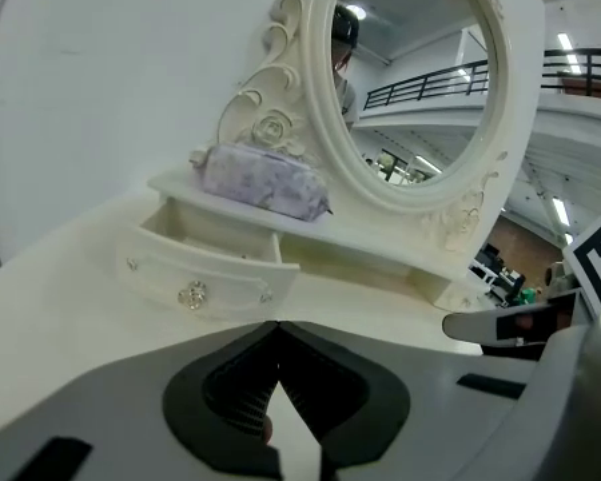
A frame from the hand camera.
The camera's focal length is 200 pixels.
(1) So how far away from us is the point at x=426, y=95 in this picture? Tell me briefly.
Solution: The point at x=426, y=95 has a depth from the camera of 379.7 centimetres.
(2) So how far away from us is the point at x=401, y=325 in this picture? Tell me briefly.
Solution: The point at x=401, y=325 has a depth from the camera of 30.5 centimetres.
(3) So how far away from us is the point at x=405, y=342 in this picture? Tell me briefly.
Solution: The point at x=405, y=342 has a depth from the camera of 27.0 centimetres.
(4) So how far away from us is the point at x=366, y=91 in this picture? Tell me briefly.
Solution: The point at x=366, y=91 has a depth from the camera of 568.4 centimetres.
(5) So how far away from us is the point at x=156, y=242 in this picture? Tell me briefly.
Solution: The point at x=156, y=242 has a depth from the camera of 13.5 centimetres.
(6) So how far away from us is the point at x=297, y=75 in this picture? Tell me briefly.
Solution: The point at x=297, y=75 has a depth from the camera of 25.0 centimetres.
